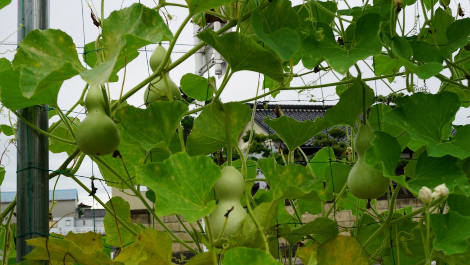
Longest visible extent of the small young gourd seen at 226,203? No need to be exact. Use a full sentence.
At its longest, the small young gourd seen at 226,203 measures roughly 14cm.
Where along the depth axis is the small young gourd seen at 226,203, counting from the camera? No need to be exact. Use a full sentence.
The camera is separated from the small young gourd seen at 226,203 by 130cm.
